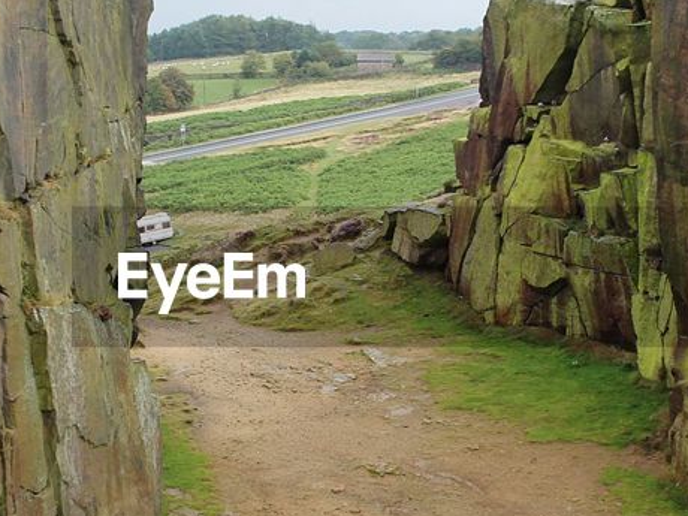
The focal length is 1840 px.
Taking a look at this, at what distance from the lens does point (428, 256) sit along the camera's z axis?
58577 millimetres

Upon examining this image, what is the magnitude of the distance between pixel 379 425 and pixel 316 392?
354 cm

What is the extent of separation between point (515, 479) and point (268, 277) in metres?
21.4

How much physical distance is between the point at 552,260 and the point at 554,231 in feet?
2.81

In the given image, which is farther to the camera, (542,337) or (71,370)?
(542,337)

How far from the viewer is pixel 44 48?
33.7m

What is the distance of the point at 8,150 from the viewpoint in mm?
32069

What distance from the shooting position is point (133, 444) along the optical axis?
36.0 metres

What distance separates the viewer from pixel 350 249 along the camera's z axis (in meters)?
61.7

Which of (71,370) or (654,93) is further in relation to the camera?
(654,93)

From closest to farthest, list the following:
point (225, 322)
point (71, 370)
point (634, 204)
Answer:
point (71, 370)
point (634, 204)
point (225, 322)

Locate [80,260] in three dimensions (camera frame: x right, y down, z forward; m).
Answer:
(-5.04, 0.06, 35.14)

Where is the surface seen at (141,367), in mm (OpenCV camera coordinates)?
(-4151, 2239, 37640)

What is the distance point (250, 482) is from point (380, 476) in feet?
9.92

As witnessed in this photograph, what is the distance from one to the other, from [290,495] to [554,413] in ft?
28.9

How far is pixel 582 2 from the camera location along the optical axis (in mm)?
55052

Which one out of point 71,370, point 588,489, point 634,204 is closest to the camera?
point 71,370

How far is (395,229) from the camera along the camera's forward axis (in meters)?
60.8

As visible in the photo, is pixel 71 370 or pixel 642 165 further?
pixel 642 165

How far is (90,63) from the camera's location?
117 ft

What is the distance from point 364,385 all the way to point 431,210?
10.7 m

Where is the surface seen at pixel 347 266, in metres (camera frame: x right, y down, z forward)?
(0.13, 0.30, 61.03)

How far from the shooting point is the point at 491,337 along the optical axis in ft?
175
